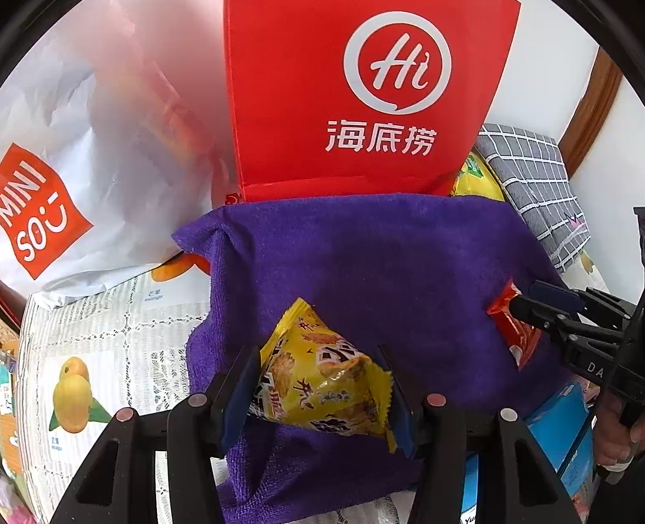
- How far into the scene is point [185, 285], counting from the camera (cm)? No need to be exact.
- The camera is 18 cm from point [185, 285].
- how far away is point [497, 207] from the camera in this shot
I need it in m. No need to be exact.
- Point [497, 207] sits about 0.25 m away.
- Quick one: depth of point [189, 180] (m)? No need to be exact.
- Somewhere near 0.17 m.
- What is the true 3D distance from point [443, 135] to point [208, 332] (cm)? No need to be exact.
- I get 24 cm.
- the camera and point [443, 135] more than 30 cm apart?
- no
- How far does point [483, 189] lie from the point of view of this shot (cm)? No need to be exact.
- 26 cm, roughly.
